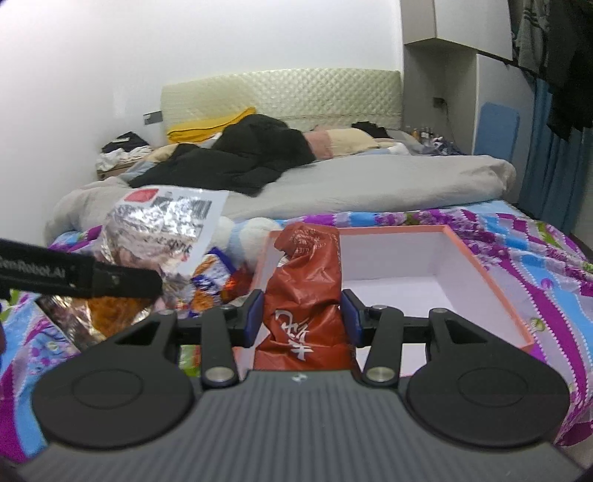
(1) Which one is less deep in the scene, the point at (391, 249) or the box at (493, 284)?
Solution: The box at (493, 284).
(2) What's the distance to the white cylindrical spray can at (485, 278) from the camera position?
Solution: Not in frame.
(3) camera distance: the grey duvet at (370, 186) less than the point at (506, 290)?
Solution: No.
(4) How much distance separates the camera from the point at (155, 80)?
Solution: 170.4cm.
